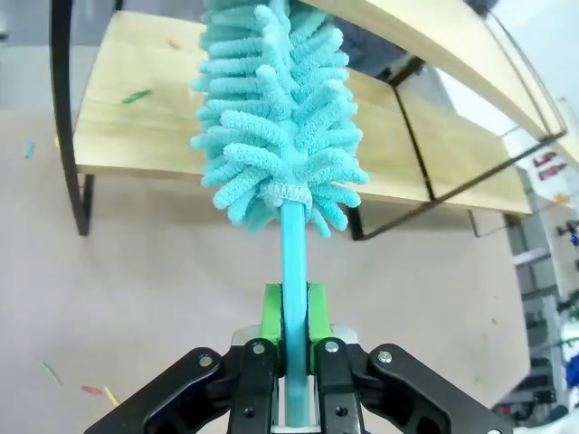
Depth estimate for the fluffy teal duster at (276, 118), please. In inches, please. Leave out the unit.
5.2
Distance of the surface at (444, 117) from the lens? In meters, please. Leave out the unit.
0.514
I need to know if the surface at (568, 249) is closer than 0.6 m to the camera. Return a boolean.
false
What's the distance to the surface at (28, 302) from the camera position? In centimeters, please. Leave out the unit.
27.5
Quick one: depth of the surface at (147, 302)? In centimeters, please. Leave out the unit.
34.8
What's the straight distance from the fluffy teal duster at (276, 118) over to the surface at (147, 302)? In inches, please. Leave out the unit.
11.8
